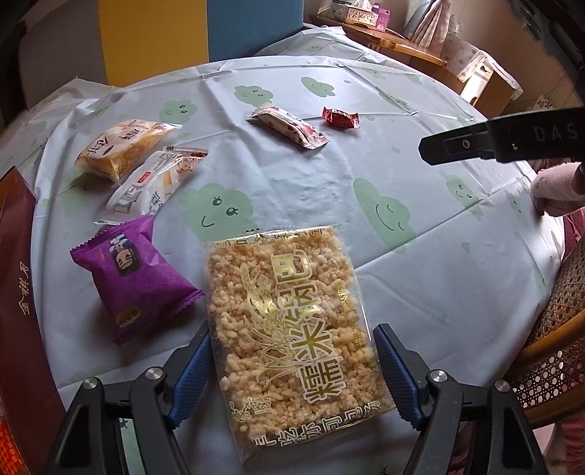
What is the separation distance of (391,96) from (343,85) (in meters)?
0.08

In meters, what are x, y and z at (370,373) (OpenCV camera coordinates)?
(0.035, 0.061, 0.093)

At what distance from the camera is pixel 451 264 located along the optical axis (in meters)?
0.16

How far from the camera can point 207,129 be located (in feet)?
0.69

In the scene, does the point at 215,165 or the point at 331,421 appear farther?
the point at 215,165

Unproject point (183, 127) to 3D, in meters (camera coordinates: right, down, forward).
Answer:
(-0.110, -0.113, 0.209)

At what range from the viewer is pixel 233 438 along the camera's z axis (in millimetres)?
85

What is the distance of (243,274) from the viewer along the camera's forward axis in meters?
0.11

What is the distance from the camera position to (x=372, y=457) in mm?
84

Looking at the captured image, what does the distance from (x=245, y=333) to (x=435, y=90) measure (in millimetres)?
608

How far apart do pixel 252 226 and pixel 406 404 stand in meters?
0.13

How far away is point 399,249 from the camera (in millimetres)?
160

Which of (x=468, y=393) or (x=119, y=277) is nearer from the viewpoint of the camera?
(x=468, y=393)

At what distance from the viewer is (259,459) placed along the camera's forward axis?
80 mm

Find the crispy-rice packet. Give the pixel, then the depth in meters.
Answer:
(289, 331), 0.100 meters

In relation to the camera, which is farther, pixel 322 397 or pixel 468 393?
pixel 322 397

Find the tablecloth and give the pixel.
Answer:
[436,205]

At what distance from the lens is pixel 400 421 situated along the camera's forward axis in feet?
0.31

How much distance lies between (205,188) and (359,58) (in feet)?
2.07
